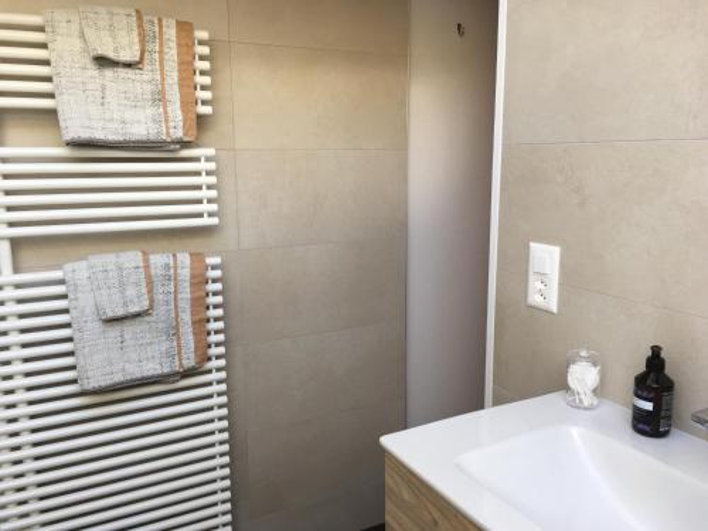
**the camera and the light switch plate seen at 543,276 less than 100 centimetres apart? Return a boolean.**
False

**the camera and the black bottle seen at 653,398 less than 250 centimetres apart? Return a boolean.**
True

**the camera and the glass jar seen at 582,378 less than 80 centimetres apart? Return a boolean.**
False

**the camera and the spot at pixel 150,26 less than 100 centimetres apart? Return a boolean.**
False

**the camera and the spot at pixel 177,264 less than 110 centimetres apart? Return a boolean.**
False

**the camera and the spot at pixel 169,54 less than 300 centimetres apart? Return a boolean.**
True

